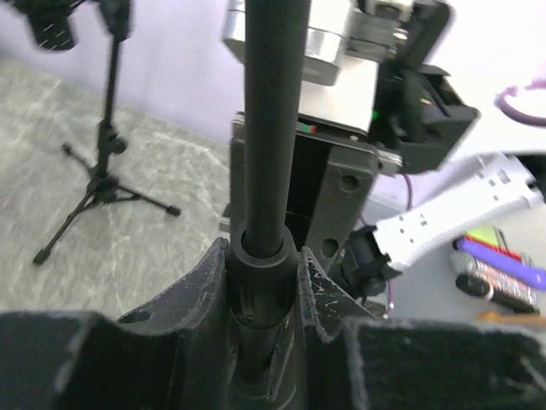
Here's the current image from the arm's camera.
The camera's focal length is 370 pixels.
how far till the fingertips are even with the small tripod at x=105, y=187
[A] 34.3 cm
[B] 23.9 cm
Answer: [B] 23.9 cm
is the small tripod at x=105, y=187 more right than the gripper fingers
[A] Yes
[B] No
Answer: [B] No
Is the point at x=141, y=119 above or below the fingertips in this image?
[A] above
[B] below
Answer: [A] above
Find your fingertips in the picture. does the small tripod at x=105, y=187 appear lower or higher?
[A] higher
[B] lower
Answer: [A] higher
